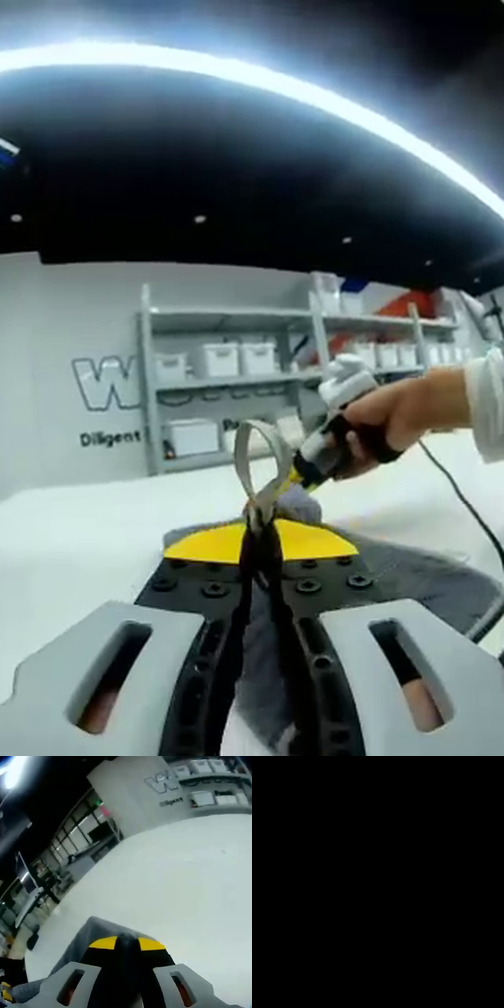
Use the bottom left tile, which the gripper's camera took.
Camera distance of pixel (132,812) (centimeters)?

209.5 centimeters.

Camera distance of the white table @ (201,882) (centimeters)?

19.1 centimeters.

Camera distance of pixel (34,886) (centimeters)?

43.6 centimeters.

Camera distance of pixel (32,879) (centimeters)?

41.7 centimeters.

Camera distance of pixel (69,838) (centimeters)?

418.6 centimeters.

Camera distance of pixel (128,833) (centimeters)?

246.5 centimeters.

